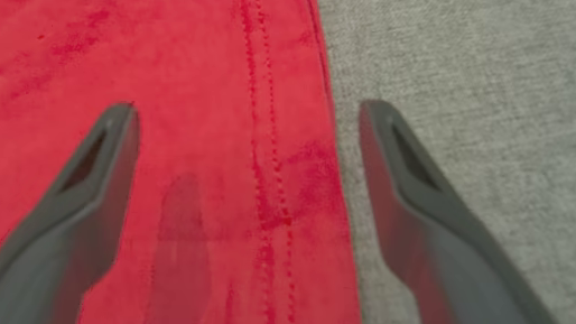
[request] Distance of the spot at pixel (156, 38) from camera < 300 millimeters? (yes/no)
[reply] yes
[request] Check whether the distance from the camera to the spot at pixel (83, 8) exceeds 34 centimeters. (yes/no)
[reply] no
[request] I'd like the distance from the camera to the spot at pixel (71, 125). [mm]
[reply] 139 millimeters
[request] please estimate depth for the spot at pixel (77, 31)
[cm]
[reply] 15.2 centimeters
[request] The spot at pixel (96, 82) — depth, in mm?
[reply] 143 millimeters
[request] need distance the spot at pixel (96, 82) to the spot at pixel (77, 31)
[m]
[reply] 0.021 meters
